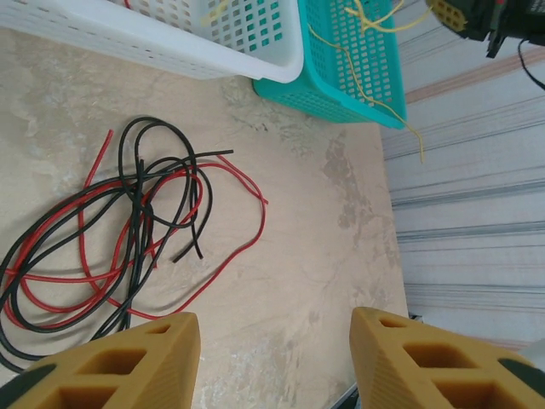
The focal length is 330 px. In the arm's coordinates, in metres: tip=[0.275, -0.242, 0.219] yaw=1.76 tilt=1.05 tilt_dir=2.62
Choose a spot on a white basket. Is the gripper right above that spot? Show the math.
White basket: pixel (250, 38)
Going straight down, the gripper lands at: (47, 303)
Gap right in the image ~ 0.116 m
Gap up in the image ~ 0.249 m
Image right, in the arm's axes = (cos(yaw), sin(yaw)) = (cos(1.76), sin(1.76)) = (-0.188, 0.982)
Image up, in the arm's axes = (-sin(yaw), cos(yaw)) = (-0.982, -0.188)
Move = gap right * image right + gap up * image up = 0.116 * (-0.188, 0.982) + 0.249 * (-0.982, -0.188) = (-0.266, 0.067) m
New position = tip + move = (0.275, -0.242) + (-0.266, 0.067) = (0.009, -0.175) m
Length of the move = sqrt((-0.266)**2 + 0.067**2) = 0.274 m
Lined up (within 0.02 m)? 0.274 >= 0.02, so no
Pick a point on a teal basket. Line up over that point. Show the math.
Teal basket: pixel (324, 91)
Going straight down, the gripper lands at: (47, 303)
Gap right in the image ~ 0.179 m
Gap up in the image ~ 0.203 m
Image right, in the arm's axes = (cos(yaw), sin(yaw)) = (cos(1.76), sin(1.76)) = (-0.188, 0.982)
Image up, in the arm's axes = (-sin(yaw), cos(yaw)) = (-0.982, -0.188)
Move = gap right * image right + gap up * image up = 0.179 * (-0.188, 0.982) + 0.203 * (-0.982, -0.188) = (-0.233, 0.138) m
New position = tip + move = (0.275, -0.242) + (-0.233, 0.138) = (0.042, -0.104) m
Length of the move = sqrt((-0.233)**2 + 0.138**2) = 0.271 m
Lined up to begin with (within 0.02 m)? 0.271 >= 0.02, so no
